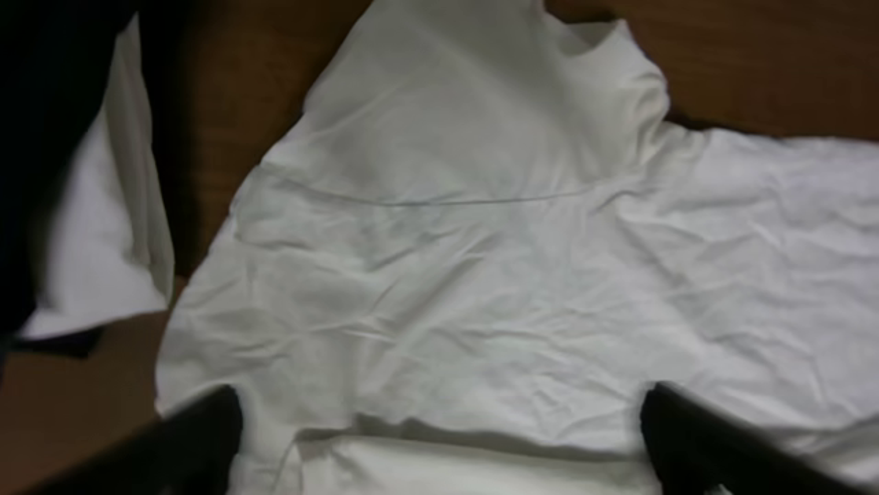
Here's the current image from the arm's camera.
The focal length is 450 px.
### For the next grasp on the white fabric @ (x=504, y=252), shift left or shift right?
right

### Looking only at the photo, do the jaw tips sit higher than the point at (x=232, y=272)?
no

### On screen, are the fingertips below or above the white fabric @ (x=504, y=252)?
below

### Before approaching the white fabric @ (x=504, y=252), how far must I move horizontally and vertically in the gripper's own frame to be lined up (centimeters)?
right 3.5; down 4.1

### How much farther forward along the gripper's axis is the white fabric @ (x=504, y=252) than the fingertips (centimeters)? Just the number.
15.4

